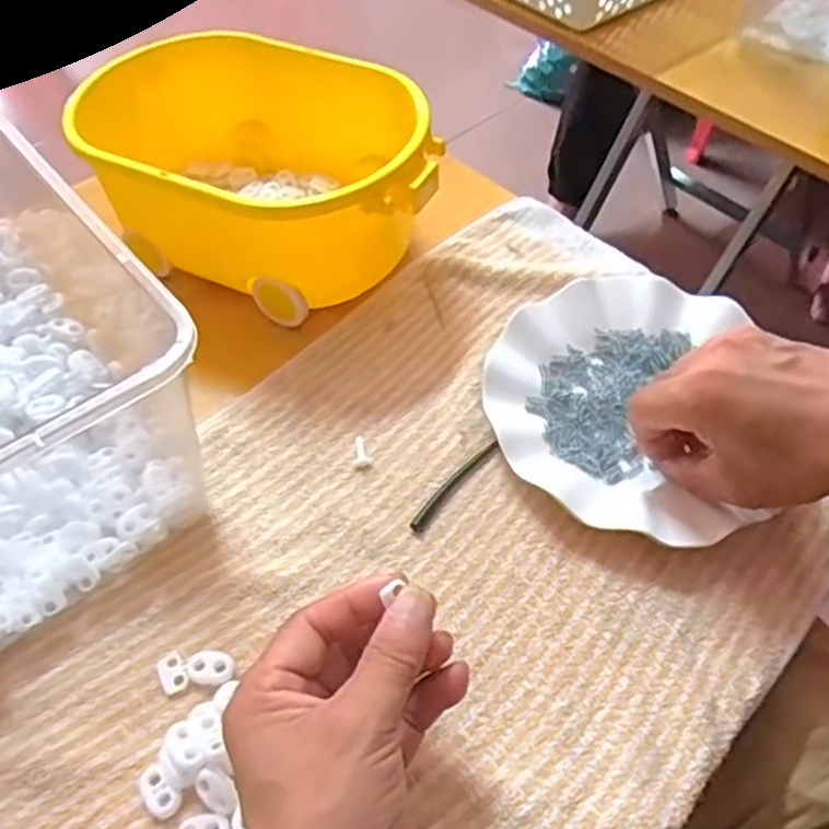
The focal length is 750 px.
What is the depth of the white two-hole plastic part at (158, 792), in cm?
32.4
